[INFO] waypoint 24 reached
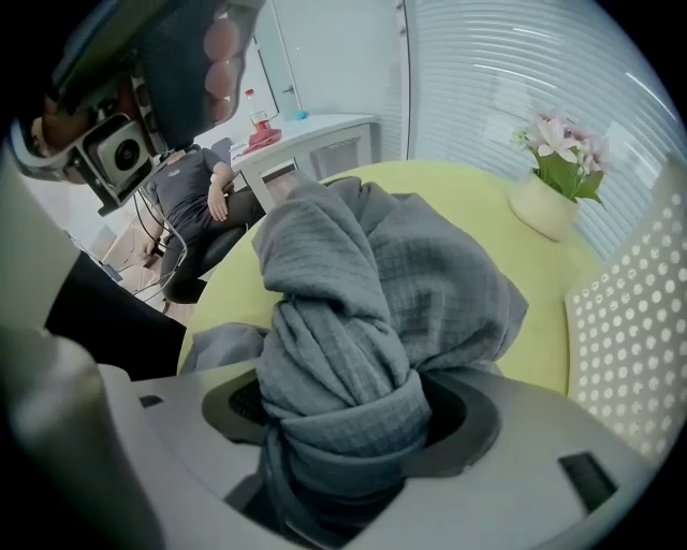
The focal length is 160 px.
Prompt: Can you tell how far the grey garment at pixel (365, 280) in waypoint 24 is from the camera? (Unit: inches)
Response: 3.1

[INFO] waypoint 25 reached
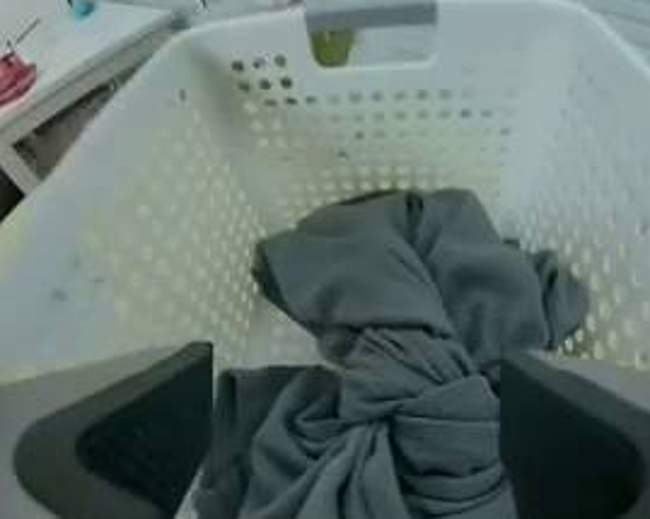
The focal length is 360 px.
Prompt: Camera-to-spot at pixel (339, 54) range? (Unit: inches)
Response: 12.7

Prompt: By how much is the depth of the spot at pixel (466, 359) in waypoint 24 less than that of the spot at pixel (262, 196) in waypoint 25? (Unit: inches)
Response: 9.0

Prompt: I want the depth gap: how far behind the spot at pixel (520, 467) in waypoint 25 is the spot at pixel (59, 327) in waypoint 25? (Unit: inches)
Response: 2.9

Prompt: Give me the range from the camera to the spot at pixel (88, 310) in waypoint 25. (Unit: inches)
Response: 6.3

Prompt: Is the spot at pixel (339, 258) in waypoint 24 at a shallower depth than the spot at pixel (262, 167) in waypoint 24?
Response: Yes

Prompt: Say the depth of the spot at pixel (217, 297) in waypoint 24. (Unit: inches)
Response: 7.6

